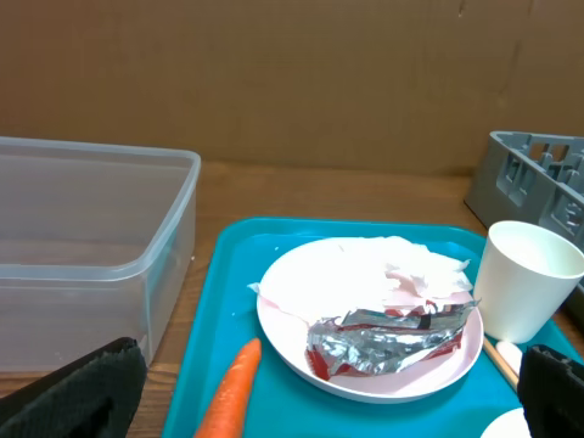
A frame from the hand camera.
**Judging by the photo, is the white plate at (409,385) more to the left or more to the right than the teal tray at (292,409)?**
right

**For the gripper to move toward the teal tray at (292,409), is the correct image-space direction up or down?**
down

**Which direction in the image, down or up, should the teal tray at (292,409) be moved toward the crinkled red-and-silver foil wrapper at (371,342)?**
up

